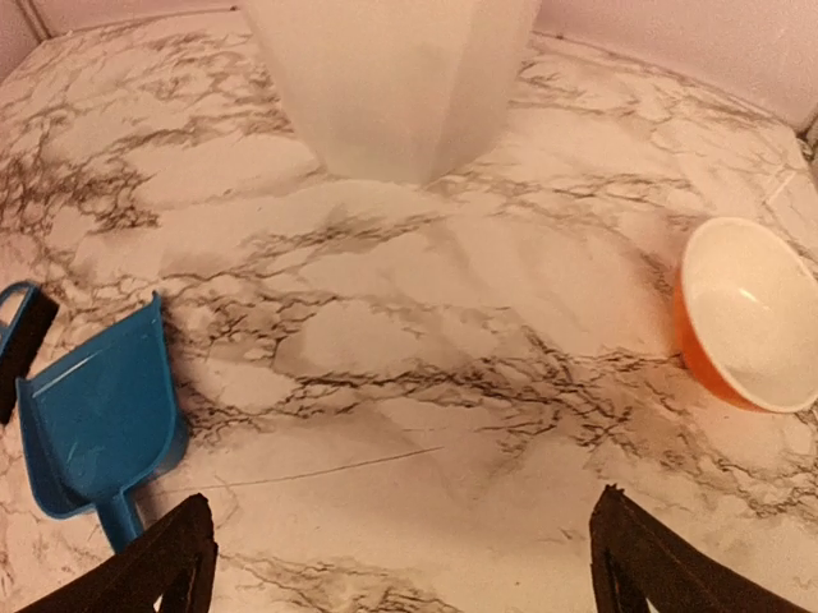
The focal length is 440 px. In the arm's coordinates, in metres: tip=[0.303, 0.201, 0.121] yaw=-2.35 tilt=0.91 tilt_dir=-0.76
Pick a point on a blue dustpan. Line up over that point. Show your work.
Blue dustpan: pixel (100, 418)
Spot straight below the gripper: (408, 515)
Offset right in the picture ≈ -0.185 m
Offset up in the picture ≈ 0.041 m
Picture right, in the arm's axes = (cos(yaw), sin(yaw)) = (cos(-2.35), sin(-2.35)) = (-0.703, -0.711)
Picture up, in the arm's axes = (-sin(yaw), cos(yaw)) = (0.711, -0.703)
Move = offset right × picture right + offset up × picture up = -0.185 × (-0.703, -0.711) + 0.041 × (0.711, -0.703) = (0.159, 0.103) m
Target = tip + move = (0.303, 0.201) + (0.159, 0.103) = (0.462, 0.304) m
Length of the move = √(0.159² + 0.103²) = 0.189 m
Lined up before moving (within 0.02 m)? 0.189 ≥ 0.02, so no
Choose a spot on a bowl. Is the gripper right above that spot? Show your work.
Bowl: pixel (745, 296)
Spot straight below the gripper: (408, 515)
Offset right in the picture ≈ 0.215 m
Offset up in the picture ≈ 0.103 m
Picture right, in the arm's axes = (cos(yaw), sin(yaw)) = (cos(-2.35), sin(-2.35)) = (-0.703, -0.711)
Picture up, in the arm's axes = (-sin(yaw), cos(yaw)) = (0.711, -0.703)
Move = offset right × picture right + offset up × picture up = 0.215 × (-0.703, -0.711) + 0.103 × (0.711, -0.703) = (-0.078, -0.225) m
Target = tip + move = (0.303, 0.201) + (-0.078, -0.225) = (0.225, -0.024) m
Length of the move = √((-0.078)² + (-0.225)²) = 0.238 m
Lined up (within 0.02 m)? 0.238 ≥ 0.02, so no
